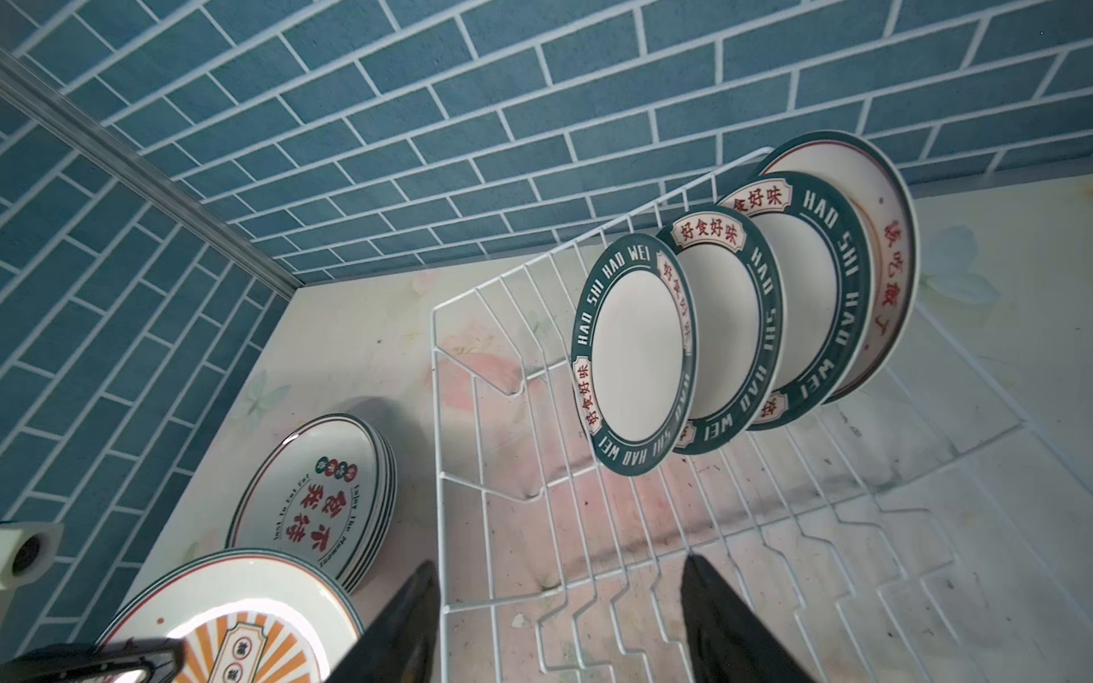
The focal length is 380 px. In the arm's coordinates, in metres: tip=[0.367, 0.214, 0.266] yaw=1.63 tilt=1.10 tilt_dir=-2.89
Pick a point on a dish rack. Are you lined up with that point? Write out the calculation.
Dish rack: at (890, 522)
Spot straight below the gripper: (672, 617)
Offset right in the image ≈ 0.161 m
Offset up in the image ≈ 0.050 m
Image right, in the arm's axes = (cos(yaw), sin(yaw)) = (cos(1.63), sin(1.63)) = (-0.059, 0.998)
Image up, in the arm's axes = (-sin(yaw), cos(yaw)) = (-0.998, -0.059)
Move = offset right × image right + offset up × image up = 0.161 × (-0.059, 0.998) + 0.050 × (-0.998, -0.059) = (-0.059, 0.158) m
Target = tip + move = (0.367, 0.214) + (-0.059, 0.158) = (0.308, 0.372) m
Length of the move = √((-0.059)² + 0.158²) = 0.169 m
Lined up (within 0.02 m)? 0.169 ≥ 0.02, so no
